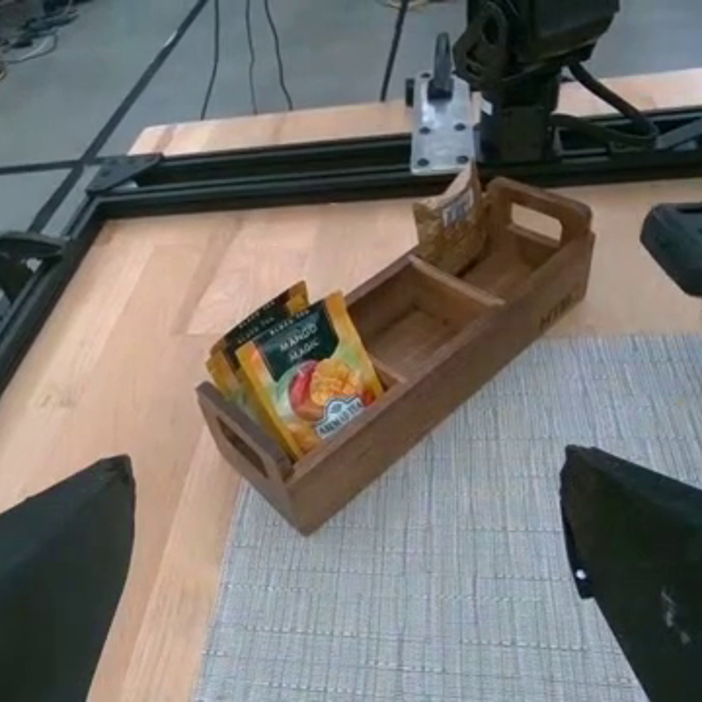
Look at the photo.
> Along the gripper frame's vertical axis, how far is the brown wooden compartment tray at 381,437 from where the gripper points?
down: 95 mm
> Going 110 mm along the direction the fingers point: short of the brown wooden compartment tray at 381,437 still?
yes
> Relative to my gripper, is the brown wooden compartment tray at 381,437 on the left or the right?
right
